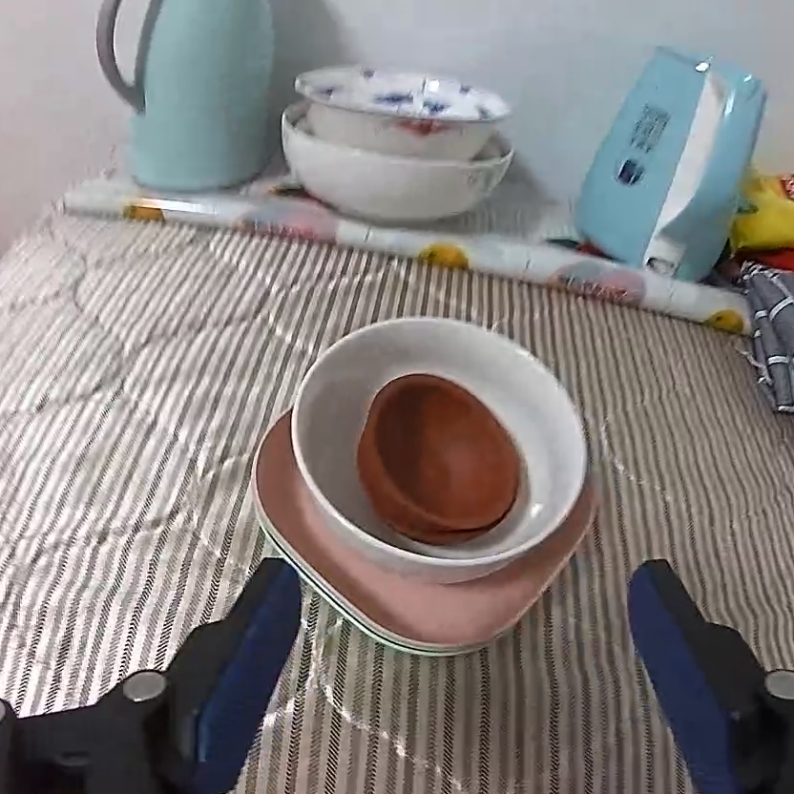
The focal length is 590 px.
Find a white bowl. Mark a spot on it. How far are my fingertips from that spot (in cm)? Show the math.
Where the fingertips would meet: at (463, 570), depth ~ 13.1 cm
White bowl: at (513, 385), depth ~ 27.1 cm
Ahead = object depth - fingertip depth = 27.1 - 13.1 = 14.0 cm
Right of the fingertips ~ 2.3 cm
Down from the fingertips ~ -5.0 cm
Straight-line distance = sqrt(ahead**2 + right**2 + down**2) = sqrt(14.0**2 + 2.3**2 + (-5.0)**2) = 15.0 cm
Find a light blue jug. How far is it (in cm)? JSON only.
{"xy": [196, 92], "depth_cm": 38.0}
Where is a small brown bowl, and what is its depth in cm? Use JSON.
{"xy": [439, 467], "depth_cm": 25.9}
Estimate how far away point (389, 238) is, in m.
0.423
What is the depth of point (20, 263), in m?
0.347
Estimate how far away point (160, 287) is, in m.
0.362
